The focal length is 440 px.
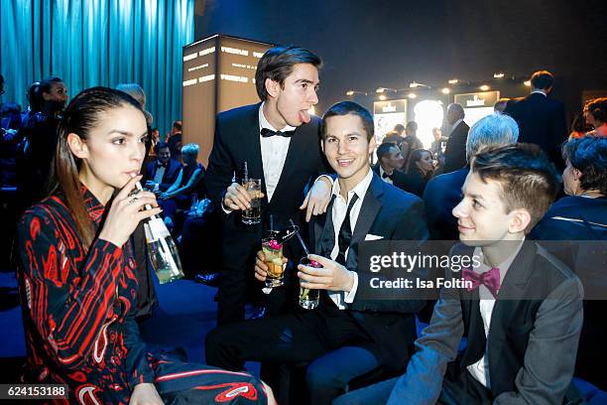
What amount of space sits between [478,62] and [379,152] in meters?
5.48

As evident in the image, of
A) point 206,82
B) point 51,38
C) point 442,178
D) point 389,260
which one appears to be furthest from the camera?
point 51,38

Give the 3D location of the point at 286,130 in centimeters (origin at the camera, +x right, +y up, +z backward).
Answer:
(-10, 42, -257)

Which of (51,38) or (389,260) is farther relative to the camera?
(51,38)

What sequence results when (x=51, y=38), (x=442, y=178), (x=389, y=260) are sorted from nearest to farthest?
1. (x=389, y=260)
2. (x=442, y=178)
3. (x=51, y=38)

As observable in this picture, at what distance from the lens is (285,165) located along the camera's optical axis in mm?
2531

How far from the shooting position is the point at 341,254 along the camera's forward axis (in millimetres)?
2002

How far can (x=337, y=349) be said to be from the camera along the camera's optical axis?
1854 mm

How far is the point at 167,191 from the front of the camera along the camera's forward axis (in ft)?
21.1

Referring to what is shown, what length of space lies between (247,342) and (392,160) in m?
3.46

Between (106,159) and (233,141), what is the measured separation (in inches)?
45.3

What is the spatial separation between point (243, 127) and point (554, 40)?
8136mm

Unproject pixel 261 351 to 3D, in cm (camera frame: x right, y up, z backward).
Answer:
(-18, -65, -193)

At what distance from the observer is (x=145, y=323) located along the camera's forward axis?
387cm

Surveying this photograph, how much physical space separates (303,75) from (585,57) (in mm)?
7834

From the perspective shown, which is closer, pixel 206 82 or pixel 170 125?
pixel 206 82

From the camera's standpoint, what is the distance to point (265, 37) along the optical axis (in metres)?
12.3

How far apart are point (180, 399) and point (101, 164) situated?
0.79 m

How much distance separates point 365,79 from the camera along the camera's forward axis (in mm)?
10852

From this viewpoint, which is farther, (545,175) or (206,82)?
(206,82)

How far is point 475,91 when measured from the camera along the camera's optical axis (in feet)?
29.1

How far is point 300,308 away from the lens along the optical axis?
2143 millimetres

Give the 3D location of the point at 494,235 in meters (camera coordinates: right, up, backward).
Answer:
(0.65, -0.11, -1.52)
